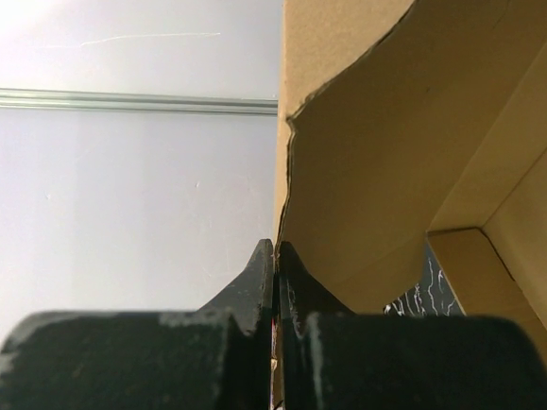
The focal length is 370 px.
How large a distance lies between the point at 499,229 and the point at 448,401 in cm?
36.9

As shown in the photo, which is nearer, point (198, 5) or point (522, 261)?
point (522, 261)

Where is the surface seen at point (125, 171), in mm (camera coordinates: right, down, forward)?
(-324, -73, 811)

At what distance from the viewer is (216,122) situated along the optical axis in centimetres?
88.1

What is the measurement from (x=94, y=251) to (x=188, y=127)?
34.0 cm

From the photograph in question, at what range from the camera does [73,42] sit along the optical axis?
65.5cm

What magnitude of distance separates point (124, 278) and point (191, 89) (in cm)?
43.1

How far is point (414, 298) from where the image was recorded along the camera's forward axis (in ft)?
1.575

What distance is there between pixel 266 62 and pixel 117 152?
379 mm

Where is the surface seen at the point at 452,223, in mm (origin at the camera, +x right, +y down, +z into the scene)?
(168, 17, 343)

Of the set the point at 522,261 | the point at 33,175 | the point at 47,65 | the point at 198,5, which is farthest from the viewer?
the point at 33,175

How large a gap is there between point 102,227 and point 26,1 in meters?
0.414

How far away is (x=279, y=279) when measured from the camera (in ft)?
0.353

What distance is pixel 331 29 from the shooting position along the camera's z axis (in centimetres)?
10.6

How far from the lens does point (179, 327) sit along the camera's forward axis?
1.33 inches

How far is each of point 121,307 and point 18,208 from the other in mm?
291

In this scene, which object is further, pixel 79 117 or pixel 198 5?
pixel 79 117

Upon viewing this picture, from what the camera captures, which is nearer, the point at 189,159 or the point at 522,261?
the point at 522,261

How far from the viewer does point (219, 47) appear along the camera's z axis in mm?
702

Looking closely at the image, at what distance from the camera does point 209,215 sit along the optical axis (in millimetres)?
822

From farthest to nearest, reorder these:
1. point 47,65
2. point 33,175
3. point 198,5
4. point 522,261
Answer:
1. point 33,175
2. point 47,65
3. point 198,5
4. point 522,261

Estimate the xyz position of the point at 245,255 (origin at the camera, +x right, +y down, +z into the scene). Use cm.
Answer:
(-6.2, 11.1, 81.6)

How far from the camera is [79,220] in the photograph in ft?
2.519
